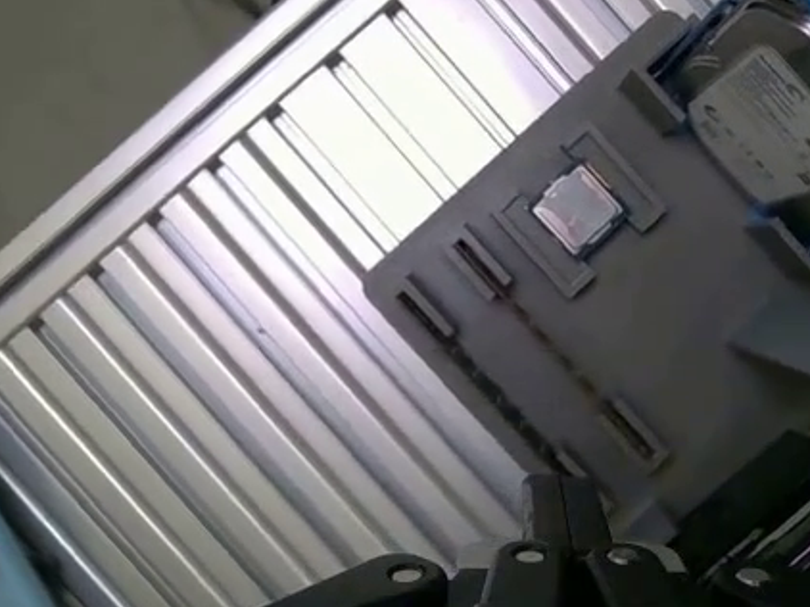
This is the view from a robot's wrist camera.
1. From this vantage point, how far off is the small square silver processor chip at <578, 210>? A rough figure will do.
Roughly 36 centimeters.
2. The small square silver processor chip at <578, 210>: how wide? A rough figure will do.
My estimate is 3 centimeters.
